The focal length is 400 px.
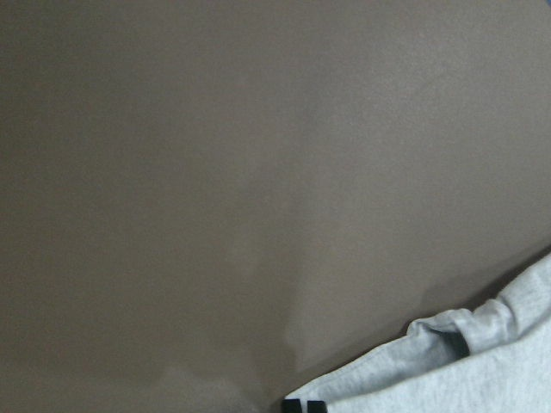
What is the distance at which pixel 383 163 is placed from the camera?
0.577 feet

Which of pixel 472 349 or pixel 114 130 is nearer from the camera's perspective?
pixel 114 130

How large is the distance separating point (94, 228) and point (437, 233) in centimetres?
14.7

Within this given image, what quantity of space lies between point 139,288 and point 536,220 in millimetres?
198

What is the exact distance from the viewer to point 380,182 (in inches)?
6.93

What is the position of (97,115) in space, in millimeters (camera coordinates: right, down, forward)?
(-61, -32, 137)

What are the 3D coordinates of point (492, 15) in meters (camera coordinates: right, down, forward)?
(0.103, -0.092, 0.189)

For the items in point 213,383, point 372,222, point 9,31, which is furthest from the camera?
point 372,222

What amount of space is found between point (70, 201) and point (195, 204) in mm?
42

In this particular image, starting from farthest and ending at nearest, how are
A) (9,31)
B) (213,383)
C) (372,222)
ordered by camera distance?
1. (372,222)
2. (213,383)
3. (9,31)

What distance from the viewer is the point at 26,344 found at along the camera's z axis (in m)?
0.136

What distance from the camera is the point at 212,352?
155mm

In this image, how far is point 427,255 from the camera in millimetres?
186

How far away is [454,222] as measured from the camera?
190mm

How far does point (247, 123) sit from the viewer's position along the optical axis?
0.155 meters

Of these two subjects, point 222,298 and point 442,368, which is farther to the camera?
point 442,368

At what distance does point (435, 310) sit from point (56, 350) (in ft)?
0.526

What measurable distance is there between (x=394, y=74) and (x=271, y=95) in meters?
0.058

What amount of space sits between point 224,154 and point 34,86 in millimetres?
66

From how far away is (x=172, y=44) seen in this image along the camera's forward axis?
14.3 cm

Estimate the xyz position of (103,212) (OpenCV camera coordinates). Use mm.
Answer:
(-60, 1, 140)

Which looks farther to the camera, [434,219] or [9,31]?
[434,219]

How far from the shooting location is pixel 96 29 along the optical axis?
0.135 meters
